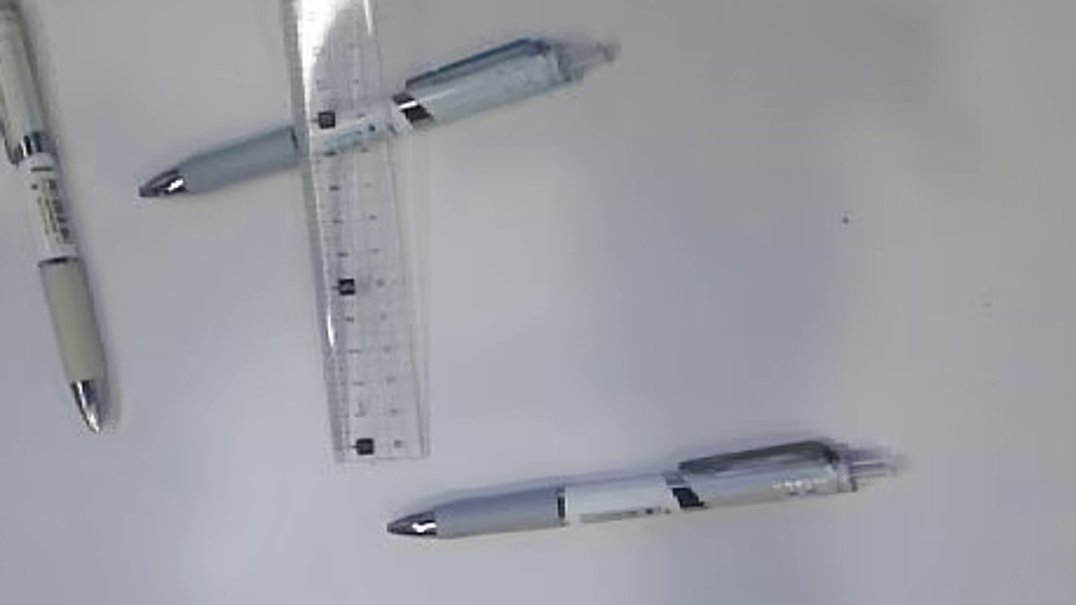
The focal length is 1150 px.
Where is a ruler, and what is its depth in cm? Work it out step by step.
Location: (376, 404)
Opposite edges: (308, 196), (395, 186)
Span in pixels = sqrt((395 - 308)**2 + (196 - 186)**2) = 88 px
Real span ~ 2.8 cm
Depth = focal length * real span / span in pixels = 1150 * 2.8 / 88 = 36.6 cm
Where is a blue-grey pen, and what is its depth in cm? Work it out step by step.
Location: (814, 467)
Opposite edges: (400, 519), (891, 458)
Span in pixels = sqrt((891 - 400)**2 + (519 - 458)**2) = 495 px
Real span ~ 14.6 cm
Depth = focal length * real span / span in pixels = 1150 * 14.6 / 495 = 33.9 cm
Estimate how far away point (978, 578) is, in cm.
32.9
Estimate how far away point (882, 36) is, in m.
0.326
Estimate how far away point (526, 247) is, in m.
0.348
